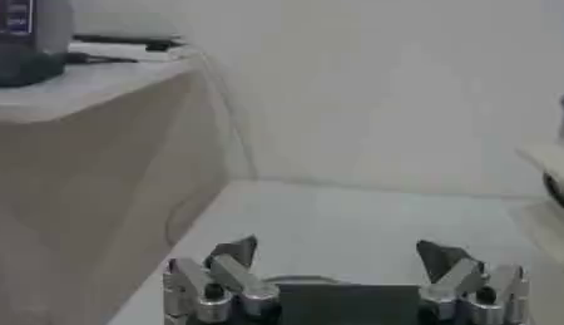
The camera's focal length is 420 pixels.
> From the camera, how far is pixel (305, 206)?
around 62.7cm
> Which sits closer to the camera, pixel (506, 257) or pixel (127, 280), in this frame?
pixel (506, 257)
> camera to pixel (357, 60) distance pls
around 62.8cm
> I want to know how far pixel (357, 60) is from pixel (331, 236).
around 27.3cm
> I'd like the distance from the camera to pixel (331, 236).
around 54.5cm
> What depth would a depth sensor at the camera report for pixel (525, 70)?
around 57.2cm
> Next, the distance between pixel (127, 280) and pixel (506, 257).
around 69.8cm
